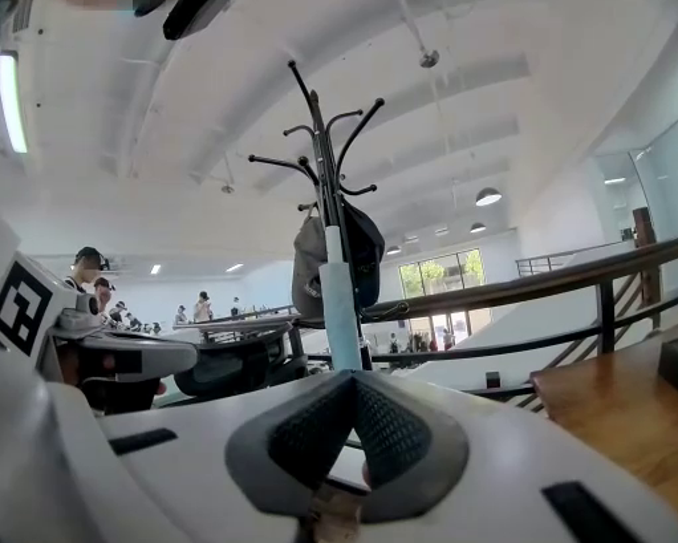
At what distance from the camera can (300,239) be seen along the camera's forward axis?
52.3 cm

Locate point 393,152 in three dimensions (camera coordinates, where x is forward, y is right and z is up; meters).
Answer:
(3.644, 1.068, 2.430)

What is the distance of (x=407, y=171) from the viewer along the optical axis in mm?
4109

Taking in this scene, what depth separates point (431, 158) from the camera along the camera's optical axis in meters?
3.770

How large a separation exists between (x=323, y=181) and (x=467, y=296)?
2.012 feet

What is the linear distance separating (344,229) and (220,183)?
4.136 metres

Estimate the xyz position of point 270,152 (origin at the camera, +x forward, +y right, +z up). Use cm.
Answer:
(320.6, -123.7, 211.3)

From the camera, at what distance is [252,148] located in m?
2.993

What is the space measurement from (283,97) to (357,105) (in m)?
1.117

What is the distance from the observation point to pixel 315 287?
0.502 metres

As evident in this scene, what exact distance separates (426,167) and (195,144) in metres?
4.426

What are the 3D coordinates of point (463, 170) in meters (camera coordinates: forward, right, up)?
(3.969, 2.905, 2.423)

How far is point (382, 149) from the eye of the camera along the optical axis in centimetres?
357.7

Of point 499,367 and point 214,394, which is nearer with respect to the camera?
point 214,394

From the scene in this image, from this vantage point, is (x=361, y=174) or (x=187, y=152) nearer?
(x=187, y=152)

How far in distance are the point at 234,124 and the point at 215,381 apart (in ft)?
10.787

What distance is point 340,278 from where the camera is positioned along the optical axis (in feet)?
1.323

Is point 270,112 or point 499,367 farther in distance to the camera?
point 270,112

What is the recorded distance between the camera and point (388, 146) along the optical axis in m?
3.502

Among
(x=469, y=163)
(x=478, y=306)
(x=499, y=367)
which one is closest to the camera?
(x=478, y=306)

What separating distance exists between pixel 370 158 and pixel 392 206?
5.957 feet

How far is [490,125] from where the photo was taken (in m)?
2.659

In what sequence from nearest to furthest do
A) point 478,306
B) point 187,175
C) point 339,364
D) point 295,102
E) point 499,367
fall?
point 339,364 → point 478,306 → point 499,367 → point 295,102 → point 187,175
